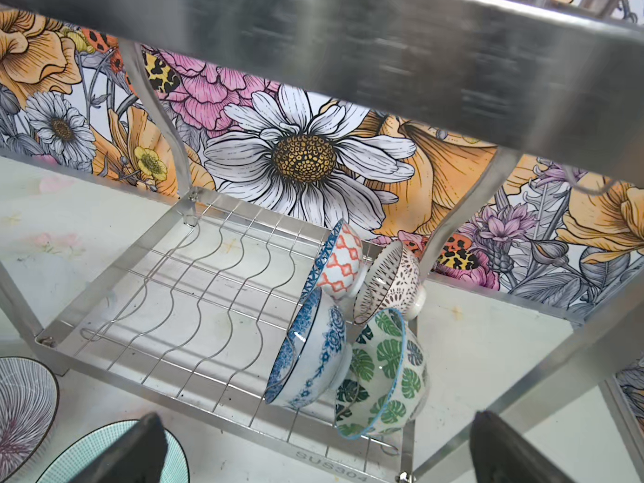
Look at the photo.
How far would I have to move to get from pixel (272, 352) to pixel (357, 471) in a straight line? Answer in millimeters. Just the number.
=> 167
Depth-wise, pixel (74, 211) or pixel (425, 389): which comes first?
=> pixel (425, 389)
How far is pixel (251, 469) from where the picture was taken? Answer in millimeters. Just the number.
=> 302
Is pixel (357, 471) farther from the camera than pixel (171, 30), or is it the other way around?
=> pixel (357, 471)
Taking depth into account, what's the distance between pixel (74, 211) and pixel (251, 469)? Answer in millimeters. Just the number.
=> 470
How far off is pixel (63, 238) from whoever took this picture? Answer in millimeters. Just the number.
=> 465
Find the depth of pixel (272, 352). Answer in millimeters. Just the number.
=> 394
